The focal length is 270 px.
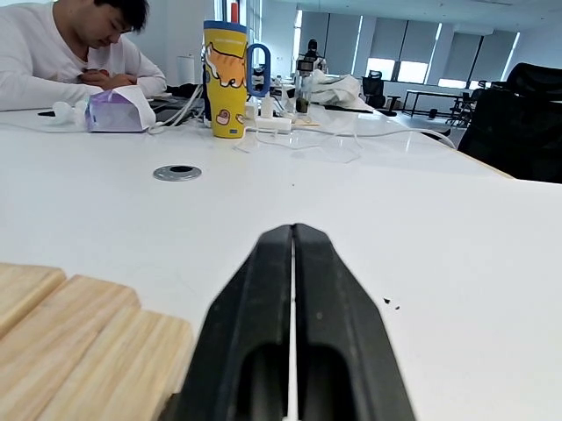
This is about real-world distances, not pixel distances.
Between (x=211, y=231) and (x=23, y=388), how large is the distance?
0.507 ft

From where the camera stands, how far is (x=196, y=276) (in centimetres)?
18.0

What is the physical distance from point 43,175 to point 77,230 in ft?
0.544

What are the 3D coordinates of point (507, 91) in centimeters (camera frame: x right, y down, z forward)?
(108.3, -64.6, 129.3)

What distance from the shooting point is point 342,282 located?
6.6 centimetres

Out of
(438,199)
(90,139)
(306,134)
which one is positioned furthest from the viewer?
(306,134)

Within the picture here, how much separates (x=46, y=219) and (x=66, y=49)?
3.318 ft

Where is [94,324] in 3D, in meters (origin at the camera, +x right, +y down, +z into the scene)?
(-0.082, 0.044, 0.115)

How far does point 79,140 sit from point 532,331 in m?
0.641

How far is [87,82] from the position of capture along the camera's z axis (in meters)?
0.903

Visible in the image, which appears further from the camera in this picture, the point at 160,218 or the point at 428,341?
the point at 160,218

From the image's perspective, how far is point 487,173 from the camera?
0.482 metres

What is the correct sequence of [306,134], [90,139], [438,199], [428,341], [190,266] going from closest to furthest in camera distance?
[428,341] → [190,266] → [438,199] → [90,139] → [306,134]

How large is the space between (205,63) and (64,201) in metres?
0.403

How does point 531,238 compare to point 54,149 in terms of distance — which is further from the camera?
point 54,149

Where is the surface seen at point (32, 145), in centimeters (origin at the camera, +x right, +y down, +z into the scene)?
(-40.7, -12.7, 42.7)

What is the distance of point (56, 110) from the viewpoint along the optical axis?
0.562 meters

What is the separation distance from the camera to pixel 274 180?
14.27 inches

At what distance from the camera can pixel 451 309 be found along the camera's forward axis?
17.5cm

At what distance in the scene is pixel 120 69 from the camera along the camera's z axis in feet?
3.544

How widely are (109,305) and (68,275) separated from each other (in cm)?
7.3

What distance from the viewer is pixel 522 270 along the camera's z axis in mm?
218

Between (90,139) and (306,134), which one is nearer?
(90,139)
